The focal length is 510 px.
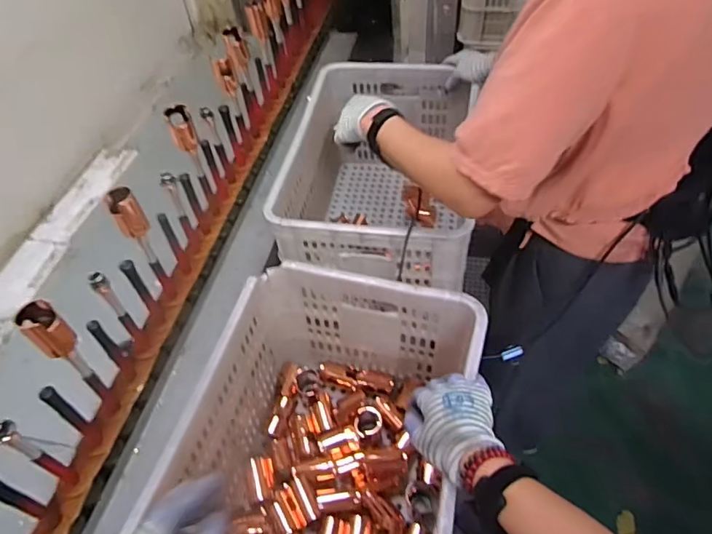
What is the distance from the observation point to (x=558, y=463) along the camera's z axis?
62.57 inches

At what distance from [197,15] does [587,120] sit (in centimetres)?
141.8

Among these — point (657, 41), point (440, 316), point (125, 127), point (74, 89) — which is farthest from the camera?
point (125, 127)

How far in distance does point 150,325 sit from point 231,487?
29.4 cm

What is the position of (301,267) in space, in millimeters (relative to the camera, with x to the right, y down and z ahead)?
(-85, 1, 798)

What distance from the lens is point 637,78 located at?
1.858 feet

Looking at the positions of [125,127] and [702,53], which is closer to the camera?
[702,53]

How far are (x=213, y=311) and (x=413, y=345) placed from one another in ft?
1.151

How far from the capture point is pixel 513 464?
536 mm

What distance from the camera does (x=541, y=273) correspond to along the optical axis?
864mm

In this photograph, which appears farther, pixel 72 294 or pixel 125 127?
pixel 125 127

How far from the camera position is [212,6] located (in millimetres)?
1604

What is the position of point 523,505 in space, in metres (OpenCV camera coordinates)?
(0.155, 0.222, 0.479)

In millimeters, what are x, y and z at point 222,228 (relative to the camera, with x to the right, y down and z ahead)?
(-266, -78, 1024)

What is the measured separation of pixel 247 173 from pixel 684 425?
1531 millimetres

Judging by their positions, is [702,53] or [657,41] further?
[702,53]

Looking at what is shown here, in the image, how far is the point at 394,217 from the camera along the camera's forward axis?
4.280 feet

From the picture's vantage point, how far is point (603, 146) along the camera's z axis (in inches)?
24.86

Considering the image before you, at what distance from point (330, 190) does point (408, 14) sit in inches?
25.49

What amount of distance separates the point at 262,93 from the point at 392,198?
0.412 metres

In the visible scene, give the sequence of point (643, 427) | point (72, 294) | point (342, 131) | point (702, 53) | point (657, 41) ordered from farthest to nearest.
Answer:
point (643, 427)
point (72, 294)
point (342, 131)
point (702, 53)
point (657, 41)

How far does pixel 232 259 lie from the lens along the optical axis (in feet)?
3.231

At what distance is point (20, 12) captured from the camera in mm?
1119
